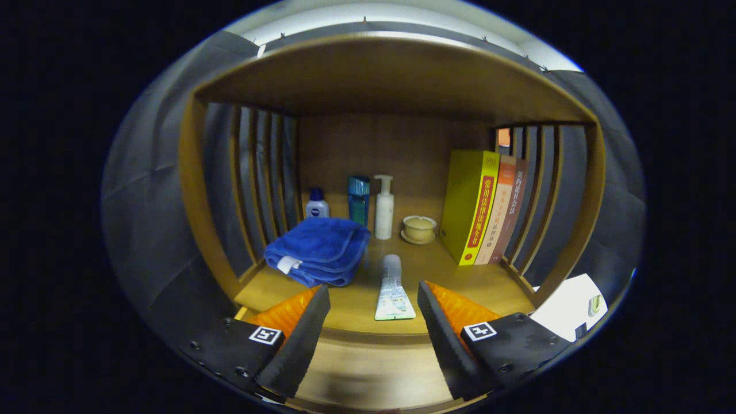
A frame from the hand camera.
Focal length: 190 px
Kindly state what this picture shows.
The picture shows a gripper in front of a wooden shelf that holds toiletries, a blue towel, a small cup and books.

Tell me by how much the white pump bottle located at (384, 207) is farther from the camera than the point at (483, 104). (in cm) Digits only.
23.6

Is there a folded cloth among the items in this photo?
Yes, a folded blue cloth is visible on the left.

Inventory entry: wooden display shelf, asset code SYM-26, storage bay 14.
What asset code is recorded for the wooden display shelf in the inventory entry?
The recorded asset code is SYM-26.

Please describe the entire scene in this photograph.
A wide-angle view shows a wooden shelf with slatted sides, holding a folded blue towel, several bottles, a small cup on a saucer, a tube and a few upright books. Two dark gripper jaws with orange parts and black-and-white markers extend in from the bottom of the image. Dark fabric hangs around the shelf.

